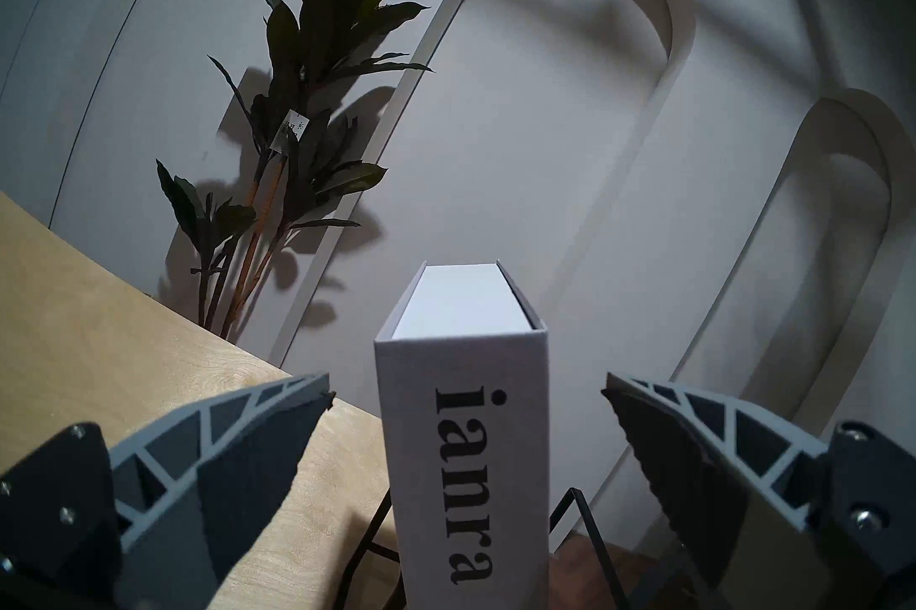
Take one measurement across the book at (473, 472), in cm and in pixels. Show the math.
Actual size ≈ 4.5 cm
Edges: (389, 474), (548, 472)
Size in pixels = sqrt((548 - 389)^2 + (474 - 472)^2) = 159 px
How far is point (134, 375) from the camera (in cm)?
32.3
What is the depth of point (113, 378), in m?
0.30
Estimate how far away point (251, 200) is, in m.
1.19
